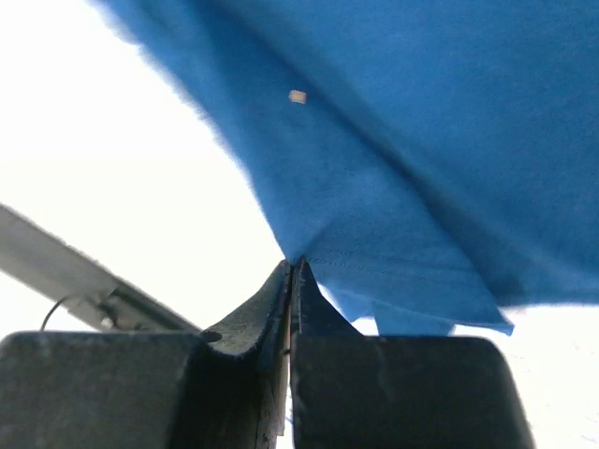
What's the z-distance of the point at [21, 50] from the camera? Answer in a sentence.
The photo places the point at [21, 50] at a depth of 0.169 metres.
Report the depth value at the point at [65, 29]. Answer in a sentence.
The depth of the point at [65, 29] is 0.155 metres.
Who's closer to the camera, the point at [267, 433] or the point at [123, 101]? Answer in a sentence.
Of the point at [267, 433] and the point at [123, 101], the lower depth value goes to the point at [267, 433].
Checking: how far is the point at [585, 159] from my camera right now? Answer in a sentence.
The photo places the point at [585, 159] at a depth of 0.136 metres.
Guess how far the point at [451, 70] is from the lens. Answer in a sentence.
The scene depth at the point at [451, 70] is 0.127 metres.
